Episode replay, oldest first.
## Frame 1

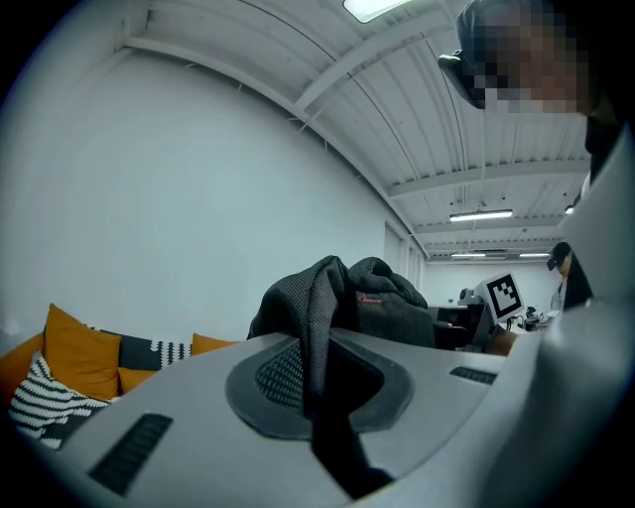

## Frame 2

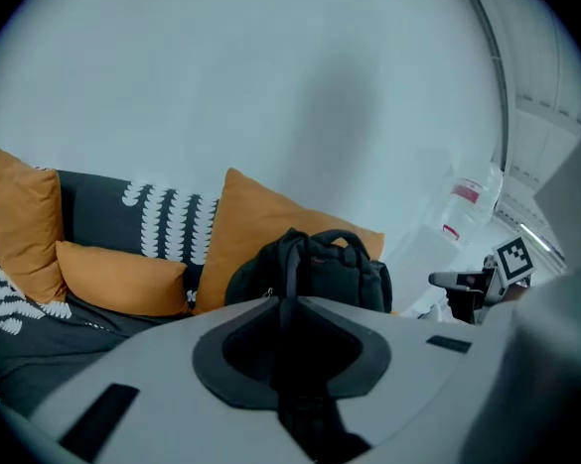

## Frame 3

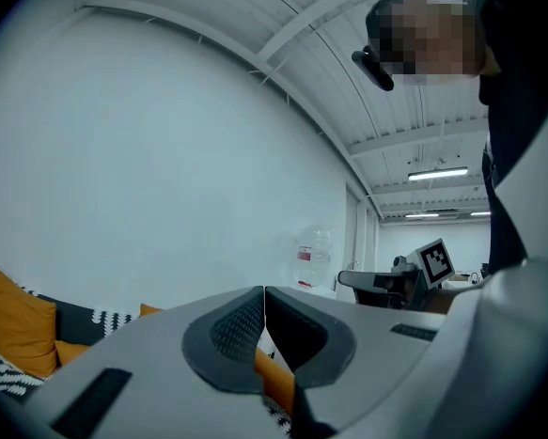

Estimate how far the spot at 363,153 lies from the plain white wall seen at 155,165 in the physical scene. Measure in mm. 2301mm
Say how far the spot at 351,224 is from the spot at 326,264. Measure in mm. 1991mm
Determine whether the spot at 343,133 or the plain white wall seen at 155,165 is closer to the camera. the plain white wall seen at 155,165
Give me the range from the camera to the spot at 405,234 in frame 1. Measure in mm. 2953mm
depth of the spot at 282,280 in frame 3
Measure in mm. 1072mm
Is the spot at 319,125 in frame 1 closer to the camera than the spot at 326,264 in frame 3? no
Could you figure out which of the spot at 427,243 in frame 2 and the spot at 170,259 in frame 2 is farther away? the spot at 427,243 in frame 2
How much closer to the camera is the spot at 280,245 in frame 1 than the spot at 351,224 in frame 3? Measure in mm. 1503mm
